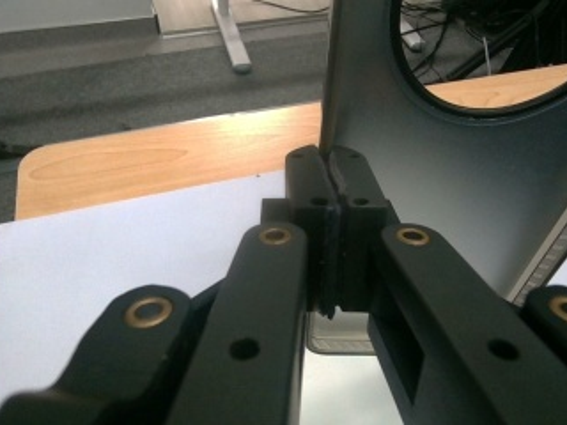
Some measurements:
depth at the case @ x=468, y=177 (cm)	13.5
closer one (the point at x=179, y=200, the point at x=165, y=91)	point at x=179, y=200
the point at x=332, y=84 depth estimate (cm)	11.0
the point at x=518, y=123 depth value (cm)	11.8
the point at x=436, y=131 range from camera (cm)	12.1
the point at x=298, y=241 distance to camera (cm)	7.7
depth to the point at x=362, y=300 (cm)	8.9
